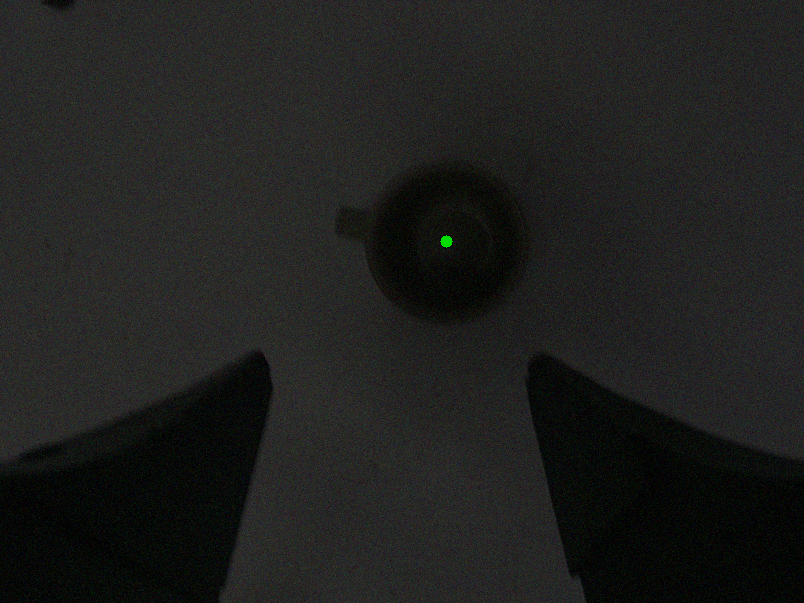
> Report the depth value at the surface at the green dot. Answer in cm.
About 24.2 cm
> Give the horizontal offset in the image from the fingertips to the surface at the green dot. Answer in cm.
Right by 2.2 cm
